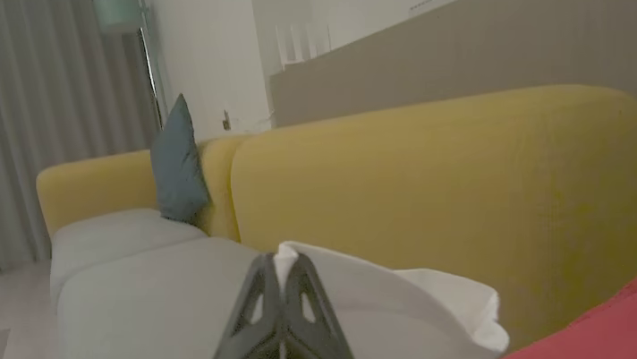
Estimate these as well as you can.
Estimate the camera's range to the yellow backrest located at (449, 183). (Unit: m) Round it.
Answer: 0.68 m or so.
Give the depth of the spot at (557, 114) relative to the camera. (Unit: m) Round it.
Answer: 0.60 m or so.
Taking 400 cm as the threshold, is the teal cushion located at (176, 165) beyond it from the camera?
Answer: no
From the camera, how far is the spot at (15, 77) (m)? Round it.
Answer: Estimated at 2.96 m.
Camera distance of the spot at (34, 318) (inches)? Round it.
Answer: 73 in or so.
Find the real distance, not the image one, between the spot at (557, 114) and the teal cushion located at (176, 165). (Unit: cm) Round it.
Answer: roughly 141 cm
